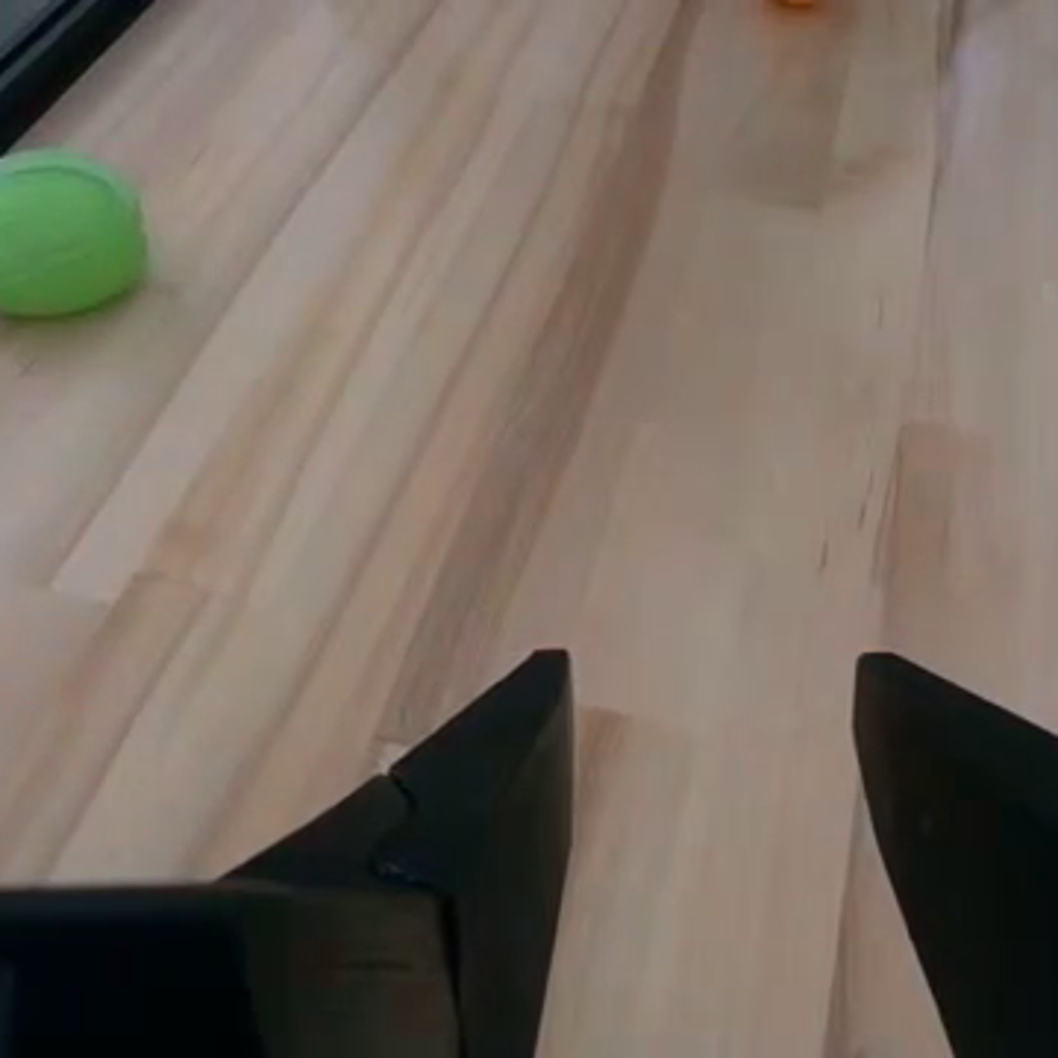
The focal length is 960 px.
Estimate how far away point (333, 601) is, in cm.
29.6
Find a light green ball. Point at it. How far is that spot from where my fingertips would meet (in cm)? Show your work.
Where the fingertips would meet: pixel (720, 704), depth ≈ 11.0 cm
Light green ball: pixel (42, 245), depth ≈ 32.9 cm
Ahead = object depth - fingertip depth = 32.9 - 11.0 = 21.9 cm
Right of the fingertips ≈ -21.6 cm
Down from the fingertips ≈ -12.1 cm
Straight-line distance = sqrt(ahead^2 + right^2 + down^2) = sqrt(21.9^2 + (-21.6)^2 + (-12.1)^2) = 33.1 cm
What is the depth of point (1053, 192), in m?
0.42
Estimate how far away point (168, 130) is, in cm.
41.3
